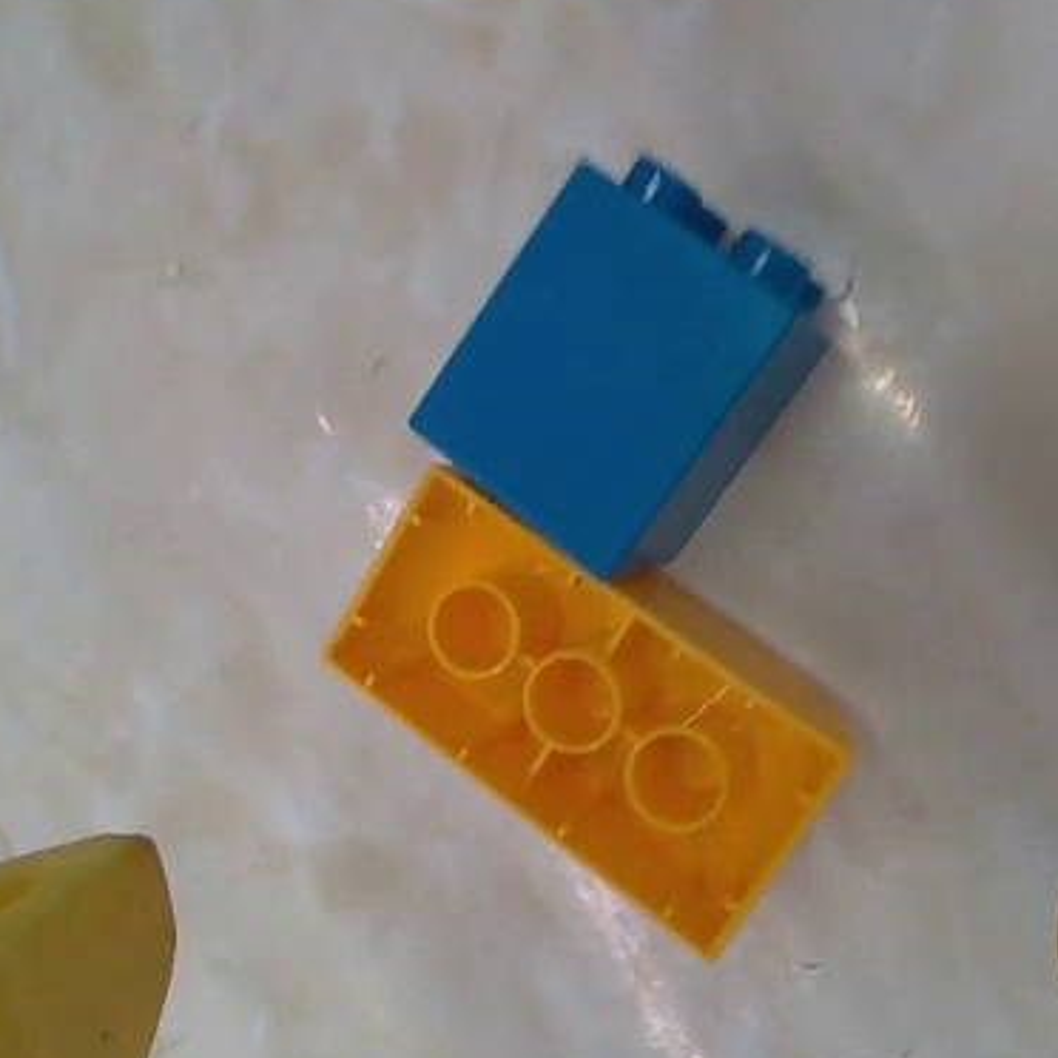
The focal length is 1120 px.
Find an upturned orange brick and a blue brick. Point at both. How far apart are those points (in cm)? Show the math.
Upturned orange brick: at (590, 746), depth ~ 13.9 cm
Blue brick: at (612, 368), depth ~ 12.8 cm
Difference in the image plane ~ 4.6 cm
Depth difference = 13.9 - 12.8 = 1.1 cm
Total distance = sqrt(difference in the image plane**2 + depth difference**2) = sqrt(4.6**2 + 1.1**2) = 4.7 cm
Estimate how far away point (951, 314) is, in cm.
14.8
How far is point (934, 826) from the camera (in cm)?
14.8
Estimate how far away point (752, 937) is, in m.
0.155
